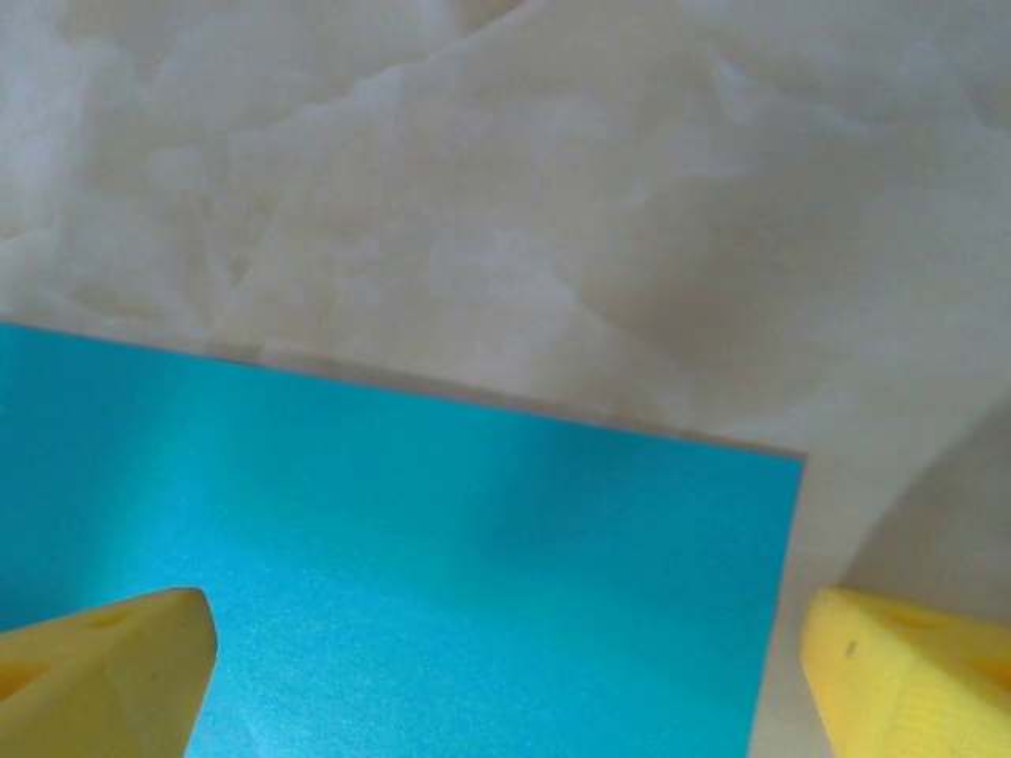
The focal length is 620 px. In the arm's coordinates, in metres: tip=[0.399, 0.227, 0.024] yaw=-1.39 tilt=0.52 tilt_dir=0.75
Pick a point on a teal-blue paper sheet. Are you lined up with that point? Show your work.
Teal-blue paper sheet: pixel (436, 577)
Where the gripper would land: (532, 590)
Offset right in the picture ≈ -0.017 m
Offset up in the picture ≈ 0.001 m
Picture right, in the arm's axes = (cos(yaw), sin(yaw)) = (cos(-1.39), sin(-1.39)) = (0.180, -0.984)
Picture up, in the arm's axes = (-sin(yaw), cos(yaw)) = (0.984, 0.180)
Move = offset right × picture right + offset up × picture up = -0.017 × (0.180, -0.984) + 0.001 × (0.984, 0.180) = (-0.002, 0.017) m
Goal = tip + move = (0.399, 0.227) + (-0.002, 0.017) = (0.397, 0.244) m
Distance to move = √((-0.002)² + 0.017²) = 0.017 m
Lined up (within 0.02 m)? 0.017 < 0.02, so yes
